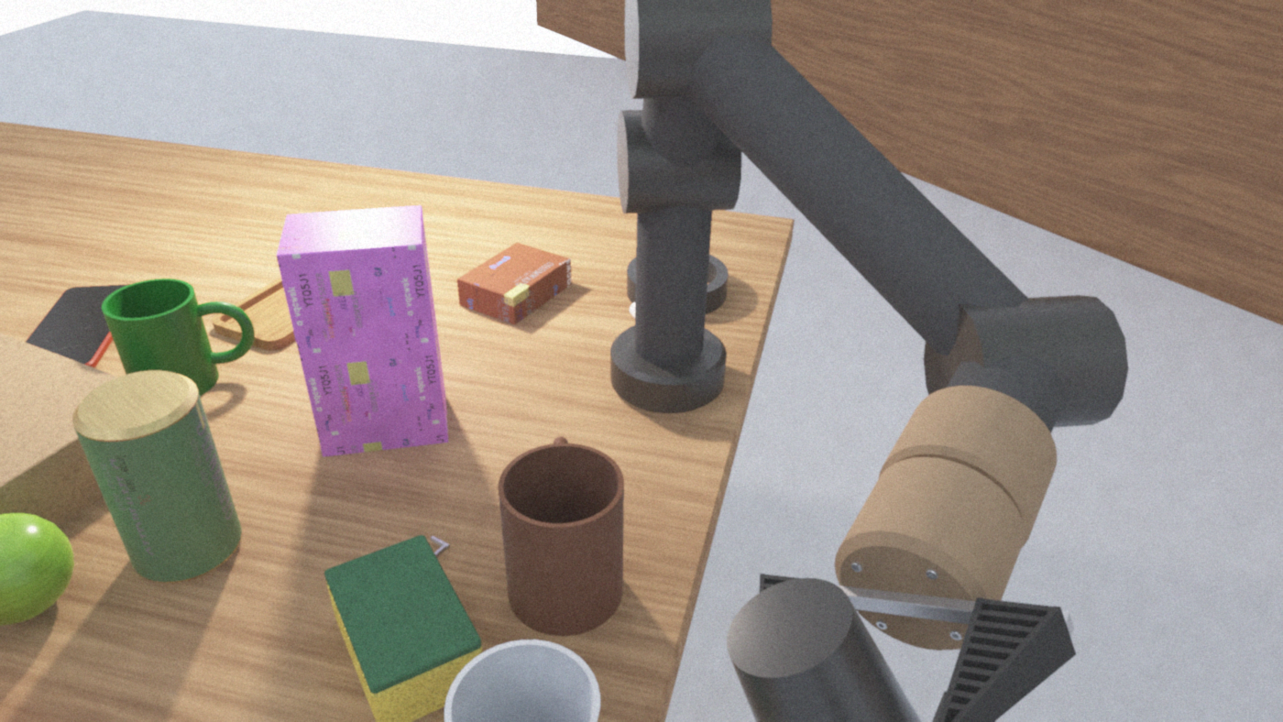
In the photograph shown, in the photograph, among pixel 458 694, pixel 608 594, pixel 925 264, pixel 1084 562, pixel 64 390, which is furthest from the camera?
pixel 1084 562

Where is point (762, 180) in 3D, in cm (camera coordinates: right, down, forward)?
(47.3, -70.6, 351.3)

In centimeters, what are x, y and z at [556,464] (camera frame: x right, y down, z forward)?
(-5.2, 6.3, 55.2)

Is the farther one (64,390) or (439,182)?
(439,182)

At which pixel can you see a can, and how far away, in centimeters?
(159, 474), 51.8 centimeters

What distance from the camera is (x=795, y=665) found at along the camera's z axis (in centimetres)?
30.0

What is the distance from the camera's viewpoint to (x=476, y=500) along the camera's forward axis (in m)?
0.633

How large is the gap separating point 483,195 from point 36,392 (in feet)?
1.763

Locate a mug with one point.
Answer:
[563, 557]

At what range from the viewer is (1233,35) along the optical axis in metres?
2.529

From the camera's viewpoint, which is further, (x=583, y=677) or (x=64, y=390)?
(x=64, y=390)

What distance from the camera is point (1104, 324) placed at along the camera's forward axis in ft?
1.552

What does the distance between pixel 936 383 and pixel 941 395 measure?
0.078 meters

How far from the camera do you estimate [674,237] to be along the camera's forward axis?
2.140ft

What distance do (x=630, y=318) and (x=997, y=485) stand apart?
19.05 inches

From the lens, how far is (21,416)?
2.024 ft

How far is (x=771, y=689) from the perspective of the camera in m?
0.303

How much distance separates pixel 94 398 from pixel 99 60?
5090mm

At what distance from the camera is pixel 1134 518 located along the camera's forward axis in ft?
6.485
